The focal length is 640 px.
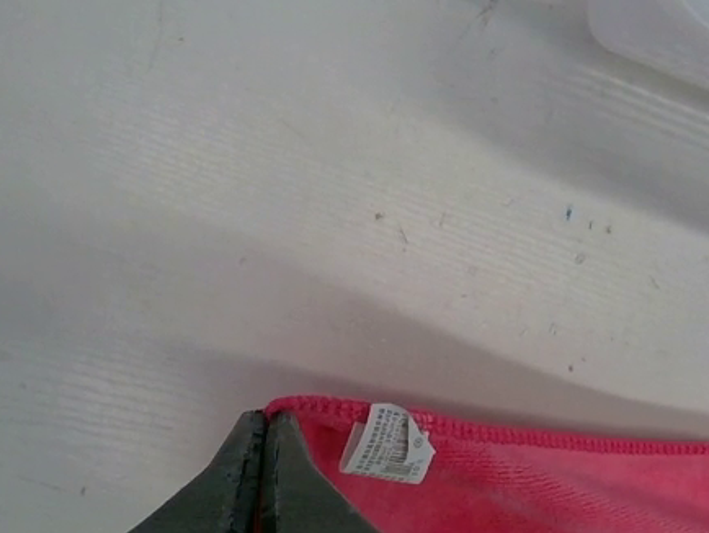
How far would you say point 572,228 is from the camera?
26.5cm

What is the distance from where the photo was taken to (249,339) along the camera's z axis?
246 mm

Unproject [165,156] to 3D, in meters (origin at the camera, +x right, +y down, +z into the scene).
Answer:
(-0.072, -0.042, 0.240)

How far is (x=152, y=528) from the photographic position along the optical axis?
7.9cm

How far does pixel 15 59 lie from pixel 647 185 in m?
0.251

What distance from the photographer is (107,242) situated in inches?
9.33

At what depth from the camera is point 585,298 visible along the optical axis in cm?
26.6

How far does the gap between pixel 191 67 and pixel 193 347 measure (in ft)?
0.347

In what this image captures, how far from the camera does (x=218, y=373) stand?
0.801 feet

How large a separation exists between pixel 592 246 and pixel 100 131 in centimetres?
19.8

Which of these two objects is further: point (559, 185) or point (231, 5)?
point (559, 185)

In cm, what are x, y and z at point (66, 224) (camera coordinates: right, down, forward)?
(-10.9, -1.6, 23.5)

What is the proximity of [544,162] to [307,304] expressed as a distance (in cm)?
11.0

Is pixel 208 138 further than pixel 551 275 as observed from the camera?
No

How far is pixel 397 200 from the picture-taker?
0.833ft

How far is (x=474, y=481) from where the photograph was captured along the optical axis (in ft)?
0.834
